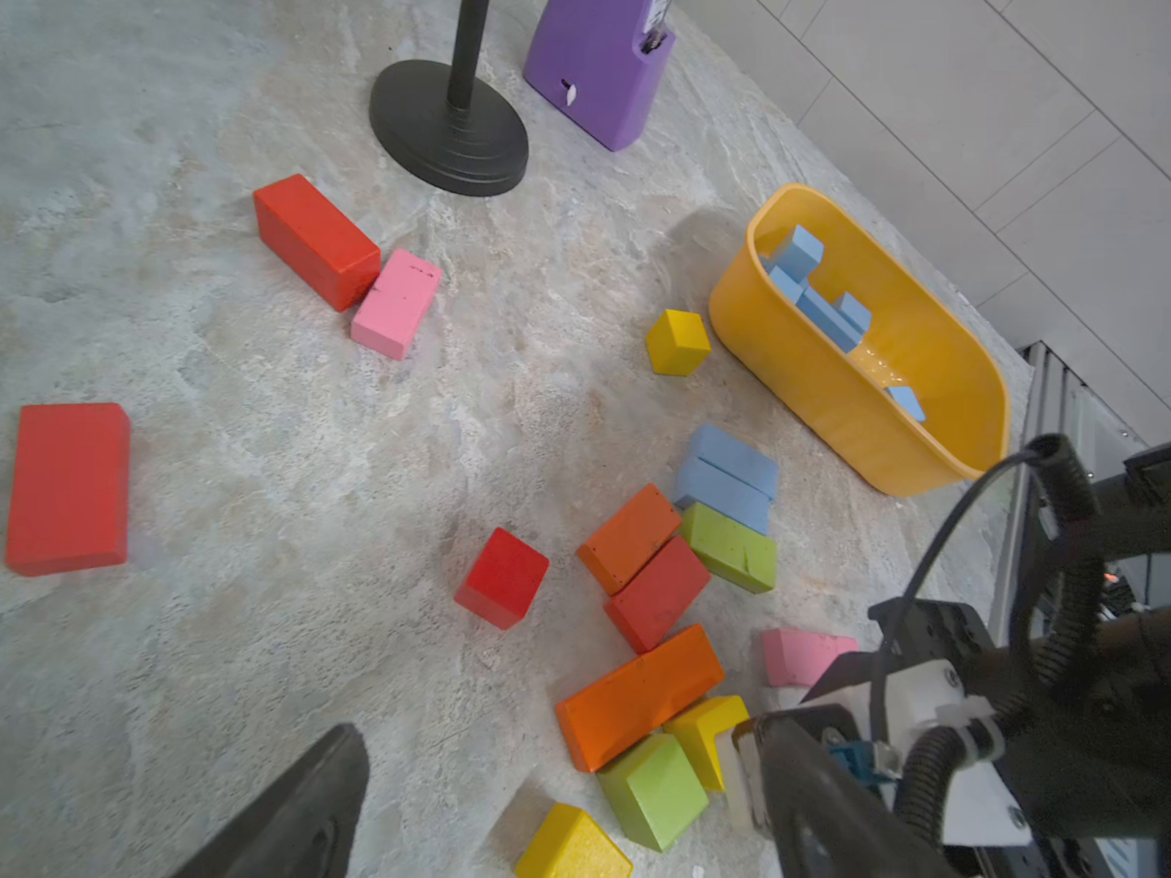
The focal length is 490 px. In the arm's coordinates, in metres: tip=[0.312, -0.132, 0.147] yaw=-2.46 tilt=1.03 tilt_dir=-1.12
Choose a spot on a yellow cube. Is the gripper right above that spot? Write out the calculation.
Yellow cube: pixel (678, 345)
Spot straight below the gripper: (456, 745)
Offset right in the image ≈ 0.111 m
Offset up in the image ≈ 0.207 m
Image right, in the arm's axes = (cos(yaw), sin(yaw)) = (cos(-2.46), sin(-2.46)) = (-0.777, -0.630)
Image up, in the arm's axes = (-sin(yaw), cos(yaw)) = (0.630, -0.777)
Move = offset right · image right + offset up · image up = 0.111 · (-0.777, -0.630) + 0.207 · (0.630, -0.777) = (0.044, -0.231) m
Target = tip + move = (0.312, -0.132) + (0.044, -0.231) = (0.356, -0.363) m
Distance to move = √(0.044² + (-0.231)²) = 0.235 m
Lined up (within 0.02 m)? 0.235 ≥ 0.02, so no
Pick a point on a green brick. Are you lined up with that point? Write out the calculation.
Green brick: pixel (737, 553)
Spot straight below the gripper: (456, 745)
Offset right in the image ≈ 0.146 m
Offset up in the image ≈ 0.090 m
Image right, in the arm's axes = (cos(yaw), sin(yaw)) = (cos(-2.46), sin(-2.46)) = (-0.777, -0.630)
Image up, in the arm's axes = (-sin(yaw), cos(yaw)) = (0.630, -0.777)
Move = offset right · image right + offset up · image up = 0.146 · (-0.777, -0.630) + 0.090 · (0.630, -0.777) = (-0.057, -0.162) m
Target = tip + move = (0.312, -0.132) + (-0.057, -0.162) = (0.255, -0.294) m
Distance to move = √((-0.057)² + (-0.162)²) = 0.172 m
Lined up (within 0.02 m)? 0.172 ≥ 0.02, so no
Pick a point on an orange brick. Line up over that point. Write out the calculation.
Orange brick: pixel (654, 687)
Spot straight below the gripper: (456, 745)
Offset right in the image ≈ 0.088 m
Offset up in the image ≈ 0.023 m
Image right, in the arm's axes = (cos(yaw), sin(yaw)) = (cos(-2.46), sin(-2.46)) = (-0.777, -0.630)
Image up, in the arm's axes = (-sin(yaw), cos(yaw)) = (0.630, -0.777)
Move = offset right · image right + offset up · image up = 0.088 · (-0.777, -0.630) + 0.023 · (0.630, -0.777) = (-0.054, -0.073) m
Target = tip + move = (0.312, -0.132) + (-0.054, -0.073) = (0.258, -0.205) m
Distance to move = √((-0.054)² + (-0.073)²) = 0.091 m
Already lined up (within 0.02 m)? 0.091 ≥ 0.02, so no
